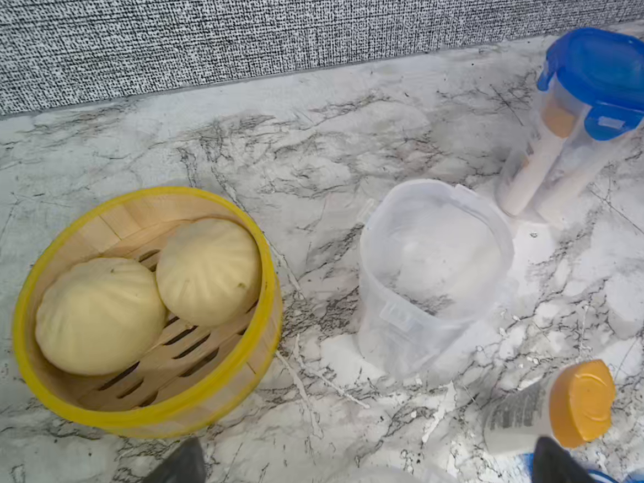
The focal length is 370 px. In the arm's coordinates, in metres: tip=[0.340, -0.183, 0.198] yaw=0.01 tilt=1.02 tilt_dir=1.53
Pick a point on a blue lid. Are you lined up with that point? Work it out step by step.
Blue lid: pixel (610, 70)
Spot straight below the gripper: (336, 475)
Error right in the picture ≈ 0.178 m
Error up in the picture ≈ 0.225 m
Picture right, in the arm's axes = (cos(yaw), sin(yaw)) = (cos(0.01), sin(0.01)) = (1.000, 0.010)
Picture up, in the arm's axes = (-sin(yaw), cos(yaw)) = (-0.010, 1.000)
Move = error right × picture right + error up × picture up = 0.178 × (1.000, 0.010) + 0.225 × (-0.010, 1.000) = (0.176, 0.227) m
Goal = tip + move = (0.340, -0.183) + (0.176, 0.227) = (0.516, 0.044) m
Distance to move = √(0.176² + 0.227²) = 0.287 m
Lined up (within 0.02 m)? 0.287 ≥ 0.02, so no
